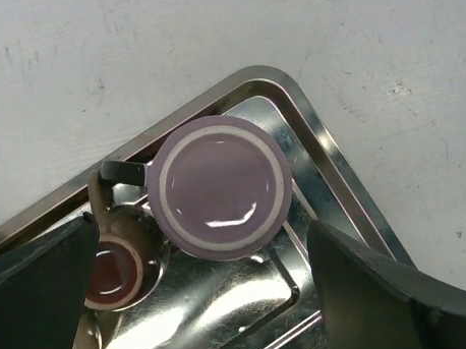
The purple mug at pixel 224,186 appears at a camera distance of 223 millimetres.
Taken left-right from the claw, the purple mug at pixel 224,186 is located 10 millimetres right.
